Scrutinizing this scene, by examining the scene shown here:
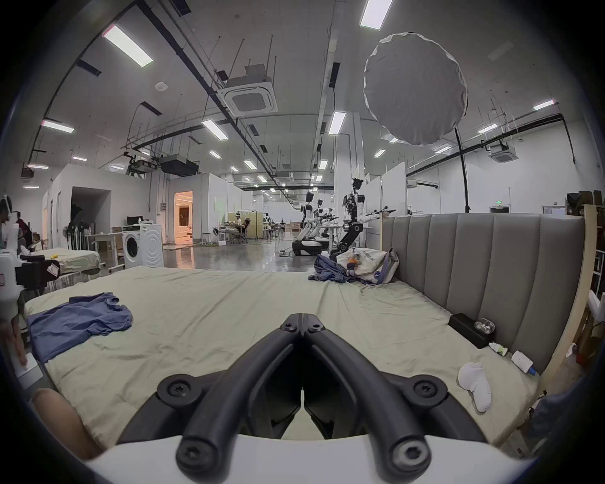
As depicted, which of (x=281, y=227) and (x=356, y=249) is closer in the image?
(x=356, y=249)

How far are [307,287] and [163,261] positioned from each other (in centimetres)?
321.8

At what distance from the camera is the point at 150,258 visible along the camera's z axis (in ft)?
7.718

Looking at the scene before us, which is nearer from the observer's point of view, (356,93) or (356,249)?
(356,249)

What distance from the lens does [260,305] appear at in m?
0.645

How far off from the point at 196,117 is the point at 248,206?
4.442m

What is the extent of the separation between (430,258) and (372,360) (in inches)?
19.99

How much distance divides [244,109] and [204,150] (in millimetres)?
4866

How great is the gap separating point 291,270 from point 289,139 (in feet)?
20.517

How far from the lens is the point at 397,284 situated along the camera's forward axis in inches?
31.44

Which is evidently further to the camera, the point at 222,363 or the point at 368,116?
the point at 368,116

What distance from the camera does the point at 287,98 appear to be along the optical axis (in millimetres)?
4723

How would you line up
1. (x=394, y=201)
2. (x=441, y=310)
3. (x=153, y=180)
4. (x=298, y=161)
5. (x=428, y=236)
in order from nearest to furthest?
(x=441, y=310) → (x=428, y=236) → (x=394, y=201) → (x=153, y=180) → (x=298, y=161)

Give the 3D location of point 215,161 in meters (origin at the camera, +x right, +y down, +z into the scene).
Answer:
(-4.030, -3.768, 7.148)

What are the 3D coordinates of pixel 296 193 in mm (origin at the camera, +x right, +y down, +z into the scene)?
(-238, -2188, 7839)

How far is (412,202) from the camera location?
8604mm

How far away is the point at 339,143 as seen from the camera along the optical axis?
19.674ft

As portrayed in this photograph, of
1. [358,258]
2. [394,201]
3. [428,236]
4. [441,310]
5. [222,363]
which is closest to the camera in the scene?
[222,363]

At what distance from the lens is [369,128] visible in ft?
20.095

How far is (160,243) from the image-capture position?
8.585ft

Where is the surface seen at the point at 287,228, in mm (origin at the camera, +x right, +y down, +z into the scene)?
(-642, -603, 7594)

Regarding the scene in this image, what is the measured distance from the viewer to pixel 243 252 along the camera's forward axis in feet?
16.463

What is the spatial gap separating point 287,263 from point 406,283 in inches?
119.63
